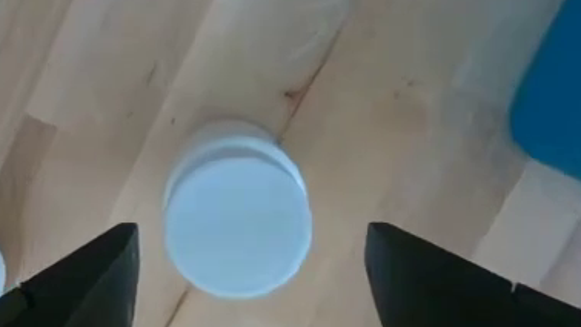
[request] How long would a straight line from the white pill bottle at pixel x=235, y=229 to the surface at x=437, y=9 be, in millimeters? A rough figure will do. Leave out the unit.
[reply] 121
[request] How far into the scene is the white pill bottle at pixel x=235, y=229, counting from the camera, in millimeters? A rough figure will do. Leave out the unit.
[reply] 111
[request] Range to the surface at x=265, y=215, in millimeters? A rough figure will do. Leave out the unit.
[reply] 111
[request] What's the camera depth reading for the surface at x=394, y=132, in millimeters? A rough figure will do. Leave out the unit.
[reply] 192
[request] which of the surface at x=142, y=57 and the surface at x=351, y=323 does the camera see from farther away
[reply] surface at x=351, y=323
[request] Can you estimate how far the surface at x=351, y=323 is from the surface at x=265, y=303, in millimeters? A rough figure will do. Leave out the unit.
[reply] 36
